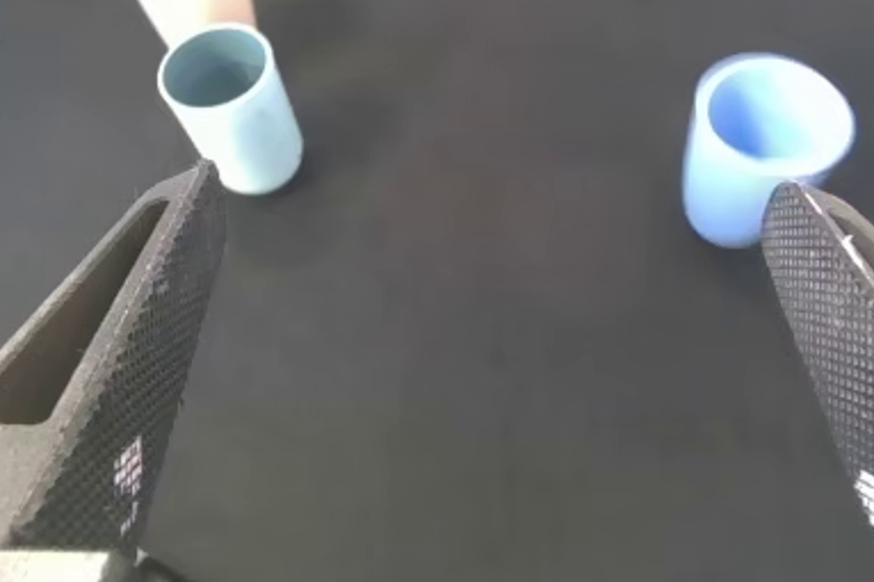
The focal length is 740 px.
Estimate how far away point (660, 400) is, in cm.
42.7
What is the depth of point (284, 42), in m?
0.598
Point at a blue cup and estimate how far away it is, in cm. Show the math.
Location: (770, 140)
Edge pixels: (684, 206), (817, 74)
Size in the image = √((817 − 684)² + (206 − 74)²) = 187 px
Real size ≈ 10.5 cm
Distance from the camera = focal length × real size / size in the image = 740 × 10.5 / 187 = 41.6 cm
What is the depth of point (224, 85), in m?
0.499
